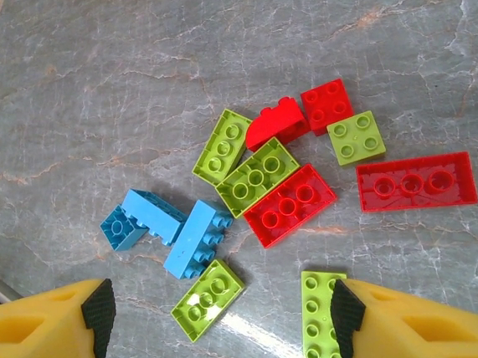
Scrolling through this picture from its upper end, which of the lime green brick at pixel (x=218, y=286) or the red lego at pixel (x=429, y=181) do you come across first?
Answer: the red lego
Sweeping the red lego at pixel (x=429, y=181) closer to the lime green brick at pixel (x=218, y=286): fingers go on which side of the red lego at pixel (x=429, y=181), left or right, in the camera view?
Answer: right
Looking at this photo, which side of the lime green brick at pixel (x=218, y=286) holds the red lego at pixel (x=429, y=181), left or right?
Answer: right
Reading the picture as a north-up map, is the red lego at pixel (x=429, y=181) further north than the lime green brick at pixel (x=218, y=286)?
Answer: yes
